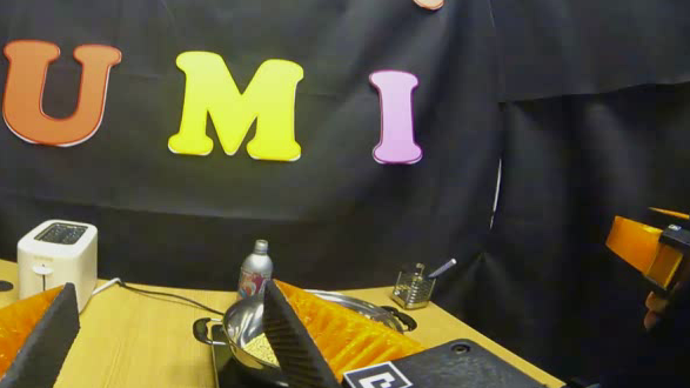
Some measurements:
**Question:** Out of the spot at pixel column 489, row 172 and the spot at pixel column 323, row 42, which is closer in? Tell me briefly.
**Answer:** The spot at pixel column 323, row 42 is in front.

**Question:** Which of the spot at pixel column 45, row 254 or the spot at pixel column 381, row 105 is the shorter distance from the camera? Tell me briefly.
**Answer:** I'd say the spot at pixel column 45, row 254.

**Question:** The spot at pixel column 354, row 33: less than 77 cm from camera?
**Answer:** no

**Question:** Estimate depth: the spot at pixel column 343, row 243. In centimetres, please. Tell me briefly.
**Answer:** It's about 113 cm away.

